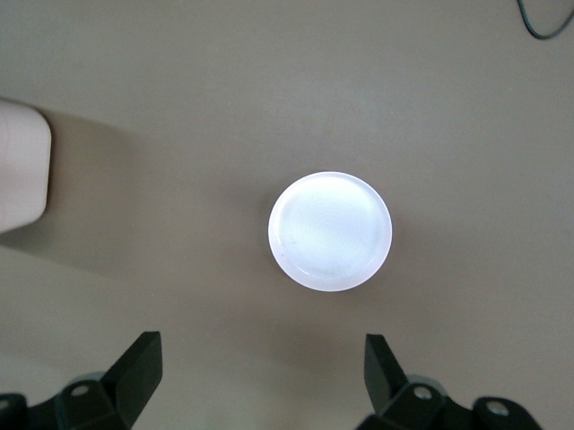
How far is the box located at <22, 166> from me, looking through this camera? Looks like 20 inches.
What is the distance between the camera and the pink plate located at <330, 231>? Close to 21 inches.
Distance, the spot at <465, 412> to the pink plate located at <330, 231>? Roughly 17 inches.
